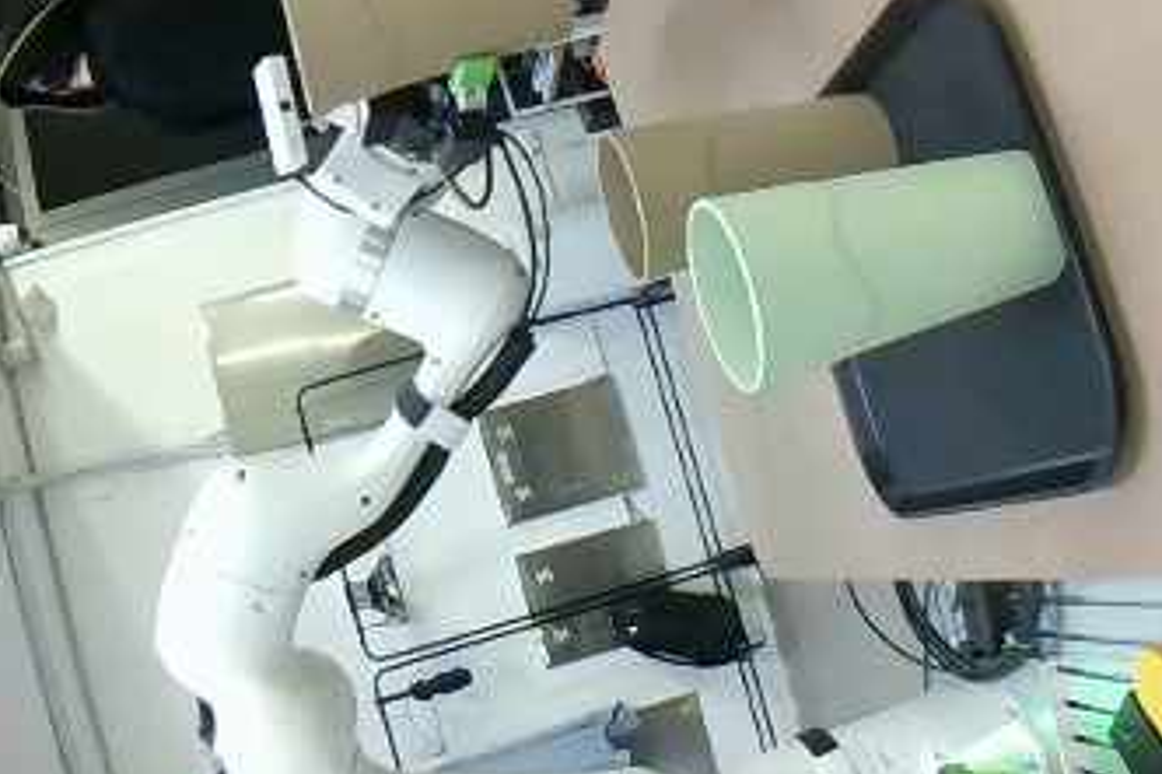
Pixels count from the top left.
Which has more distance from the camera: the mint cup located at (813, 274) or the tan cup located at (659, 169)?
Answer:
The tan cup.
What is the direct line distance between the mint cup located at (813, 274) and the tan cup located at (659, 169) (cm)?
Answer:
16.9 centimetres.
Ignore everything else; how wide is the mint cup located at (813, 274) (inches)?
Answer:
2.8 inches.
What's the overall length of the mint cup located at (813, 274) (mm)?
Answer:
166 millimetres.
